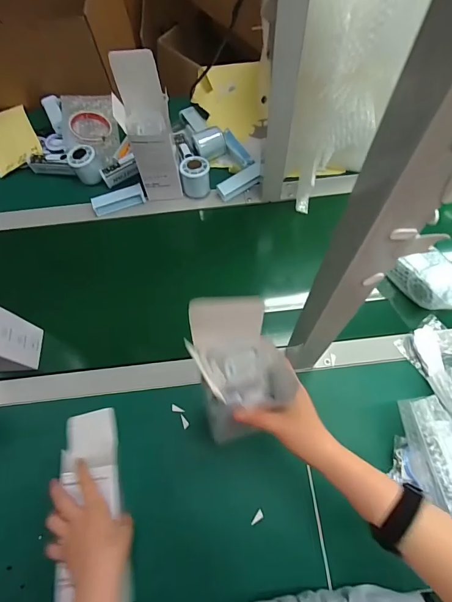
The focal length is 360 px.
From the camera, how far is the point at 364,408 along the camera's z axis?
0.546 metres

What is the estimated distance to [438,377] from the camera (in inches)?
20.40

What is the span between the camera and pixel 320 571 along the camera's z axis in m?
0.466

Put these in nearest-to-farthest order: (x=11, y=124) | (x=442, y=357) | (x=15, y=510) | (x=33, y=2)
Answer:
(x=15, y=510) < (x=442, y=357) < (x=11, y=124) < (x=33, y=2)

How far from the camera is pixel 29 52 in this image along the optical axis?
0.822m

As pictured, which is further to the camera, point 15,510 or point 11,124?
point 11,124

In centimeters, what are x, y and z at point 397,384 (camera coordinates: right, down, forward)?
(27.1, 13.2, 56.0)

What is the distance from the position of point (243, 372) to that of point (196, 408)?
8.75 inches

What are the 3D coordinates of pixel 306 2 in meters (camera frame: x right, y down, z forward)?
(0.091, -0.339, 0.405)

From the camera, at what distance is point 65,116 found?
0.781m

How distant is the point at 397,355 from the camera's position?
0.582 metres

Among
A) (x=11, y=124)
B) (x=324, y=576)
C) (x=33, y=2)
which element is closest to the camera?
(x=324, y=576)

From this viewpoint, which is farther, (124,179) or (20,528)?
(124,179)

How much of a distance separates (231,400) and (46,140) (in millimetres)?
739

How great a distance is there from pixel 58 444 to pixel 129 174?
1.700 ft

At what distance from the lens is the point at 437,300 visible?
0.566 metres

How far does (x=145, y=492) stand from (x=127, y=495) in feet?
0.080

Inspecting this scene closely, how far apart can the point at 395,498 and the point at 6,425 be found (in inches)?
22.33

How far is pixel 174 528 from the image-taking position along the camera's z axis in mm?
494

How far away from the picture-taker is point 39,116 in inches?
32.24

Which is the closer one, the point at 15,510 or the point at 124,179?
the point at 15,510

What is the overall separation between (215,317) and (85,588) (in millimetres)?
309

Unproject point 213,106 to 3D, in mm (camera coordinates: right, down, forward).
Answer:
(-28, -440, 805)
